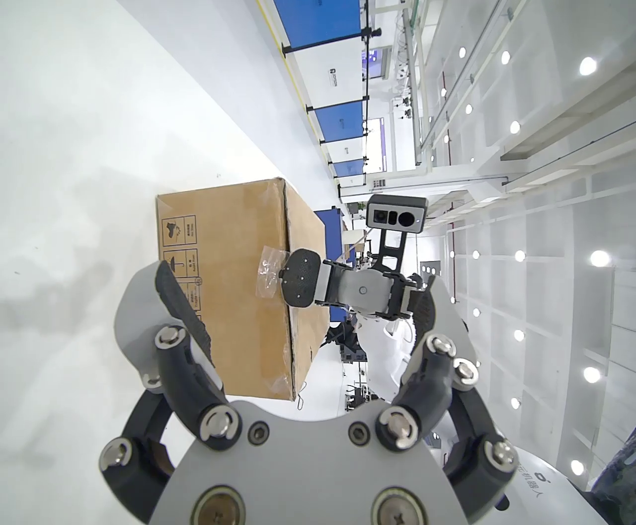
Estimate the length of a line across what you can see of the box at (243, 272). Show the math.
True size: about 23.2 cm
Edges: (238, 185), (252, 396)
Size in pixels = sqrt((252 - 238)^2 + (396 - 185)^2) = 211 px
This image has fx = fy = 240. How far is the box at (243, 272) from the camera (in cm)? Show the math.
Depth = focal length * true size / size in pixels = 240 * 23.2 / 211 = 26.4 cm
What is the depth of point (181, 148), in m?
0.33
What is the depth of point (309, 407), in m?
3.62
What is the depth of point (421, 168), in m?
6.94
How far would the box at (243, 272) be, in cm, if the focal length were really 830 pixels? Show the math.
Depth = focal length * true size / size in pixels = 830 * 23.2 / 211 = 91.3 cm
